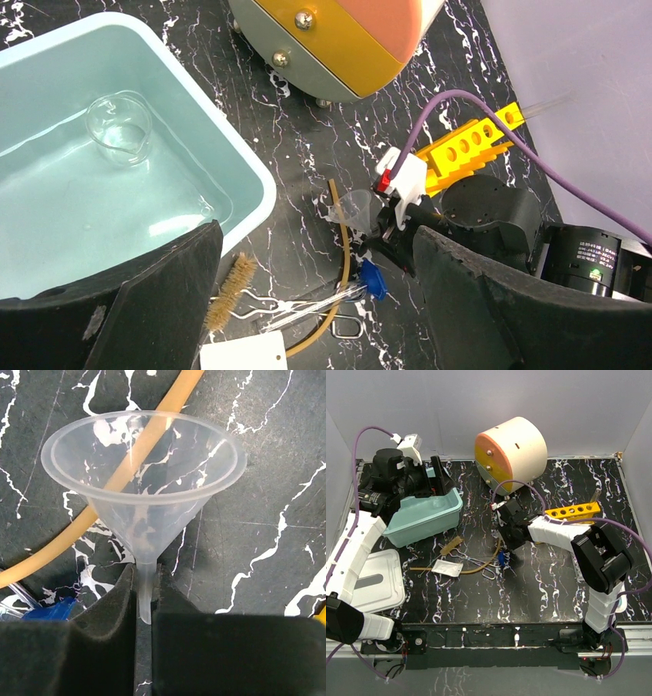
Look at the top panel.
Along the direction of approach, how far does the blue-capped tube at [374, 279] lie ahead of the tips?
About 0.105 m
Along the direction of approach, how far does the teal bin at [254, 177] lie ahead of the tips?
About 0.116 m
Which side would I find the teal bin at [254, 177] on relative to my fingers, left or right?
Left
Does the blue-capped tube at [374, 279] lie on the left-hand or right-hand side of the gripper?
Right
